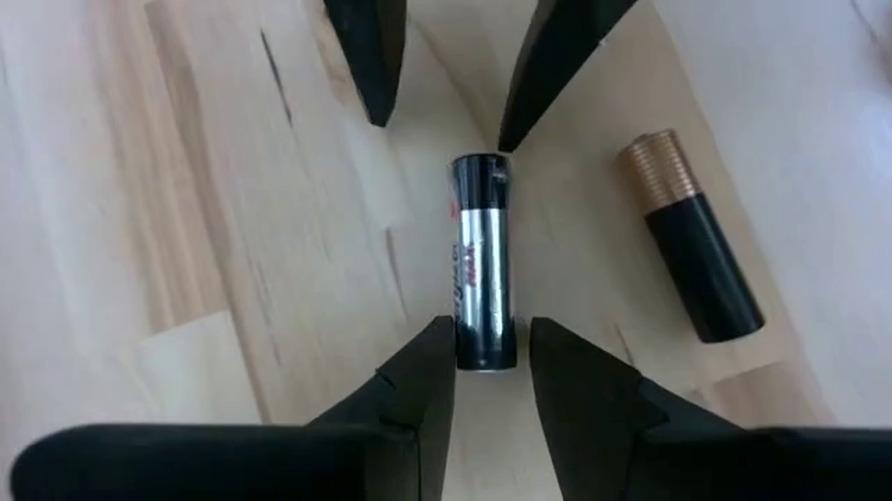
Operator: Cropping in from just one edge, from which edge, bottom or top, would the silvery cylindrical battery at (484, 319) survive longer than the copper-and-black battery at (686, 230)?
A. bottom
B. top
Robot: B
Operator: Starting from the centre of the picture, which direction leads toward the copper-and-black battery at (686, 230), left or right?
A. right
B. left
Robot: A
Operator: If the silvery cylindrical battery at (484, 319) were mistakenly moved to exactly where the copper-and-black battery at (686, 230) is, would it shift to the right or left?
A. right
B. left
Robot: A
